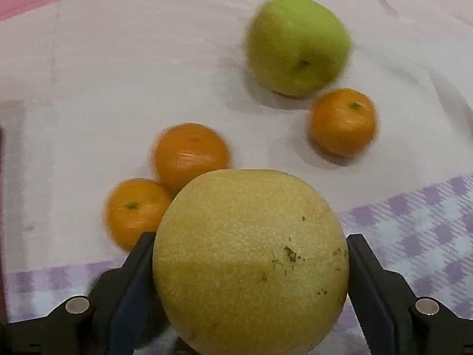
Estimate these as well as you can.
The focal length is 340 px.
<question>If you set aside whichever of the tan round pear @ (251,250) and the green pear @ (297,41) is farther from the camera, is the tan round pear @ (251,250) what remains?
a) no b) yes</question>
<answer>b) yes</answer>
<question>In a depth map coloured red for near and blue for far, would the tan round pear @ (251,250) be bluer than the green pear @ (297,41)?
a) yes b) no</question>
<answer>b) no</answer>
